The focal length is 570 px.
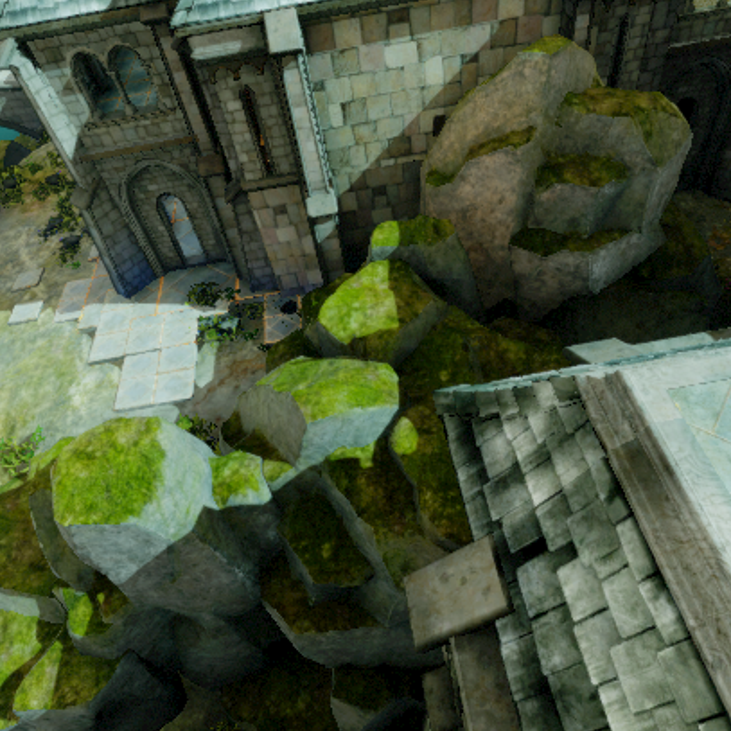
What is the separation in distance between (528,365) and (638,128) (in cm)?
582

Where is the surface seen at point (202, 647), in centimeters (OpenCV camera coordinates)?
(-345, 598, 1240)

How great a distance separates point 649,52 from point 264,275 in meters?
12.8

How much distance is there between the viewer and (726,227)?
19.2 metres

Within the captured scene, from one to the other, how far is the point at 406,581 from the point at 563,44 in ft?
38.3

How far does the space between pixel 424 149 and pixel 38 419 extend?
1401 centimetres

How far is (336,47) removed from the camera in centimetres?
1368

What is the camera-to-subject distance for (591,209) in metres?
12.9

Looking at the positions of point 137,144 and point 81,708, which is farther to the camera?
point 137,144

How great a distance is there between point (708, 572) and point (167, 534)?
828 cm

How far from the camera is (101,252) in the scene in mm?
19217

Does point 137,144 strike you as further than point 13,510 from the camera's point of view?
Yes

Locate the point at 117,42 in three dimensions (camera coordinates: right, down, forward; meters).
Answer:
(-6.44, -8.44, 15.03)

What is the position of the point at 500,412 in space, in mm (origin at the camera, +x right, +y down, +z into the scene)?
(1400, 478, 5912)

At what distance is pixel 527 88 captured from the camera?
1245cm

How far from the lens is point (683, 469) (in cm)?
406

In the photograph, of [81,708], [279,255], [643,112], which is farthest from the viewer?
[279,255]

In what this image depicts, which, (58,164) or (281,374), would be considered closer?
(281,374)

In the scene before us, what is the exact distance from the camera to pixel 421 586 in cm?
574

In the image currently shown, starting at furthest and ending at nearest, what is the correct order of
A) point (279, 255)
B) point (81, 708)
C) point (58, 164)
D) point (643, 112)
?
point (58, 164), point (279, 255), point (643, 112), point (81, 708)

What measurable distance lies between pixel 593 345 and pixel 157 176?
15483 millimetres

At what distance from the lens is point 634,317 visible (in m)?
14.1

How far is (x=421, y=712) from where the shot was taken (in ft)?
40.9
